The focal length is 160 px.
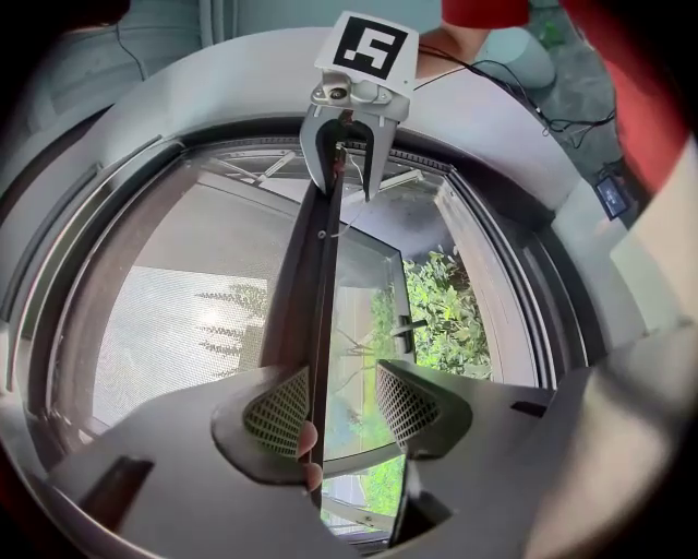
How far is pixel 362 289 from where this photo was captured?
519 mm

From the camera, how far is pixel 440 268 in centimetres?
55.4

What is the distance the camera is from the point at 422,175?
38.7cm

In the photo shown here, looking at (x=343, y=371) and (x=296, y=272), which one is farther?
(x=343, y=371)

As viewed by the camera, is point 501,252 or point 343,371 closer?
point 501,252

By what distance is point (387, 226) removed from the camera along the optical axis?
65.4 cm

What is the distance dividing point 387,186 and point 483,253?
0.311 metres

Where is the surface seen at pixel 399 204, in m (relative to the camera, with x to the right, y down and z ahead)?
(0.192, -0.278, 0.568)

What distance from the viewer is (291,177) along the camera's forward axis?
16.56 inches

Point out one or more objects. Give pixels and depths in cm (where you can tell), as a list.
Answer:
- bar [316, 272]: 12.4 cm
- grey woven mesh [165, 329]

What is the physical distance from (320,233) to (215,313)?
301 millimetres

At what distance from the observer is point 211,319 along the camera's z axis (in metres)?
0.269

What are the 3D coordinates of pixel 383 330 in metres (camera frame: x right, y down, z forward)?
(0.109, 0.156, 0.490)

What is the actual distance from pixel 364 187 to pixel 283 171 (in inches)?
13.85

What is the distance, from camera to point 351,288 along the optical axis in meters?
0.500

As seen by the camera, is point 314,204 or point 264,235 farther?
point 264,235

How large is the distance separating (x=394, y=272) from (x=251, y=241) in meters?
0.486

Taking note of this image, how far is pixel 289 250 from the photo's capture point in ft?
0.420
